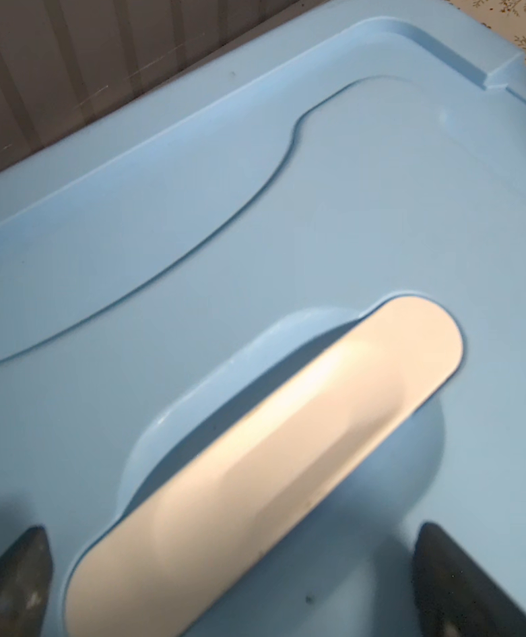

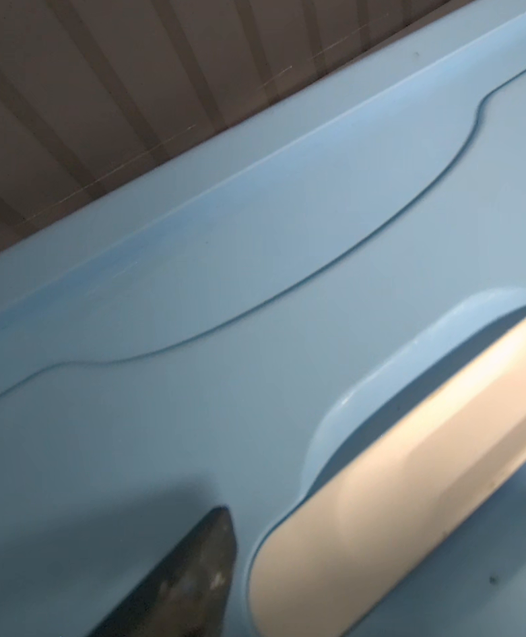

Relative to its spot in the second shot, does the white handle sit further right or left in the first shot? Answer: Left.
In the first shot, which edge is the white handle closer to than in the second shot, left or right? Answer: Left.
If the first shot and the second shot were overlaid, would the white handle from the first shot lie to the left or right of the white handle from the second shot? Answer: Left.
